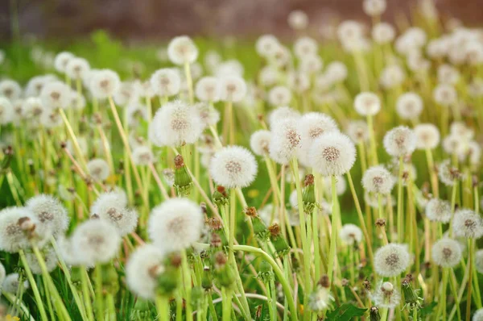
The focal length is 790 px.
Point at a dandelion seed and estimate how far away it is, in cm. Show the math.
Position in the image: (175, 224)
Edges: (151, 239), (200, 209)
Span in pixels = √((200 − 151)² + (239 − 209)²) = 57 px
Actual span ≈ 4.5 cm
Depth = focal length × actual span ÷ span in pixels = 790 × 4.5 ÷ 57 = 62.4 cm
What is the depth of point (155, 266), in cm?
59.5
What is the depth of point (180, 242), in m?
0.617
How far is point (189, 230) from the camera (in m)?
0.618
